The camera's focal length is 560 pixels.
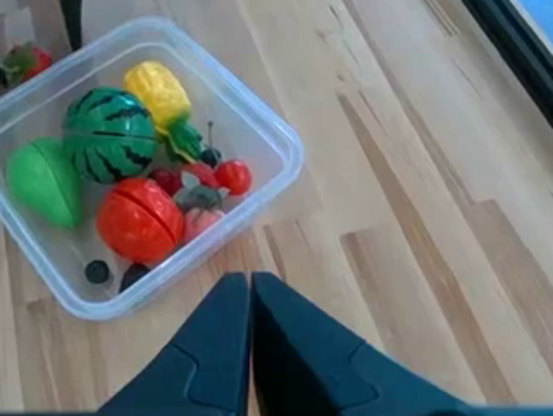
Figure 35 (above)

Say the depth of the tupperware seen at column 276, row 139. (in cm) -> 42.1
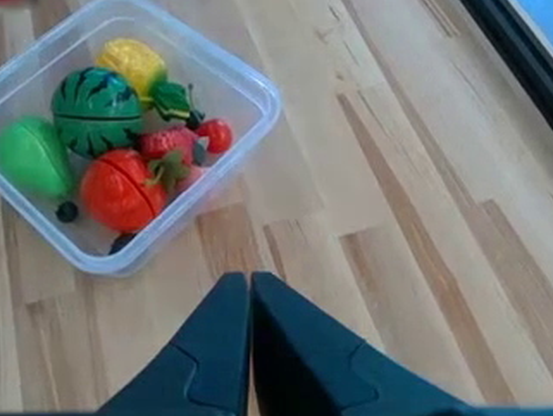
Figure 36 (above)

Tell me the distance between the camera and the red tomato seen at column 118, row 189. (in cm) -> 34.0
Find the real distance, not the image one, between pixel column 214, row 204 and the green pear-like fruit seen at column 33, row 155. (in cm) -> 12.7
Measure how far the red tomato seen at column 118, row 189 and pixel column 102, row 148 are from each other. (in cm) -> 3.7
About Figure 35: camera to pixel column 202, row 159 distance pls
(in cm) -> 39.1
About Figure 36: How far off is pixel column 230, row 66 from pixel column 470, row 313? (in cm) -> 24.2
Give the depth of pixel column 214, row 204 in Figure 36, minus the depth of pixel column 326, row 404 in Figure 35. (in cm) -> 33.3
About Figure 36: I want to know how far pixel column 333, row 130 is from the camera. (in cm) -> 43.3
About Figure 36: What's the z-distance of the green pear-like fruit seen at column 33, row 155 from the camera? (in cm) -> 35.6
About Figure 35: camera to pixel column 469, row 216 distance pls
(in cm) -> 40.8
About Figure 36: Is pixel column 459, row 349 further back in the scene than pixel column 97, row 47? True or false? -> False
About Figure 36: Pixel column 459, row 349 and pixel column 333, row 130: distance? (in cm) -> 17.4
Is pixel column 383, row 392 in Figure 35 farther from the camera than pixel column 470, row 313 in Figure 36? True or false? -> False
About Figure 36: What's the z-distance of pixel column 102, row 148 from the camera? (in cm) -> 35.8
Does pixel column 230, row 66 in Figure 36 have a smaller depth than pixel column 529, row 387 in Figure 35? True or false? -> False
